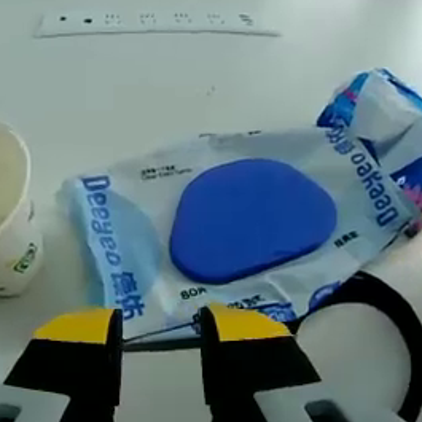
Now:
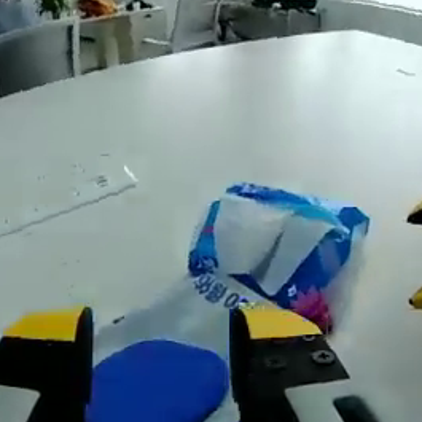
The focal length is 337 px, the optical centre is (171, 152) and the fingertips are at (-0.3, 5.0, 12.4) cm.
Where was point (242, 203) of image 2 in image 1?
[386, 85]
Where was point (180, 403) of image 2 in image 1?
[284, 234]
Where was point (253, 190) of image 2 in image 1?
[396, 80]
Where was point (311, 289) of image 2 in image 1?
[416, 187]
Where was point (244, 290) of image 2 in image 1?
[368, 156]
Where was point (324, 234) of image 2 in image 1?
out of view
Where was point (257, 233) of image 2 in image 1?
[390, 116]
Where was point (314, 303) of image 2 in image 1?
[415, 200]
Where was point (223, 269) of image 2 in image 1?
[354, 131]
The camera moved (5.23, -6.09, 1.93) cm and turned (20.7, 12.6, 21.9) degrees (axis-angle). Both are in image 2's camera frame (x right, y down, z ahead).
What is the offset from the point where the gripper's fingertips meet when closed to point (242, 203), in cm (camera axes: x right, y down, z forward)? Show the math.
Match in image 1: (386, 85)
Lens distortion: too large to triangulate
Depth: about 26.2 cm
Right of the camera: about 5.7 cm
Down from the camera: about 4.1 cm
From the fingertips = (right, down, depth) - fingertips = (5.7, 4.1, 26.2) - (-0.3, 5.0, 12.4) = (6.0, -0.9, 13.8) cm
Between the fingers? no
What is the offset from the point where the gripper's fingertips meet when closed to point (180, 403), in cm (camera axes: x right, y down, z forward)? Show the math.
Match in image 1: (284, 234)
Lens distortion: too large to triangulate
Depth: about 16.5 cm
Right of the camera: about 0.6 cm
Down from the camera: about 15.4 cm
From the fingertips = (right, down, depth) - fingertips = (0.6, 15.4, 16.5) - (-0.3, 5.0, 12.4) = (0.9, 10.4, 4.1) cm
Between the fingers? no
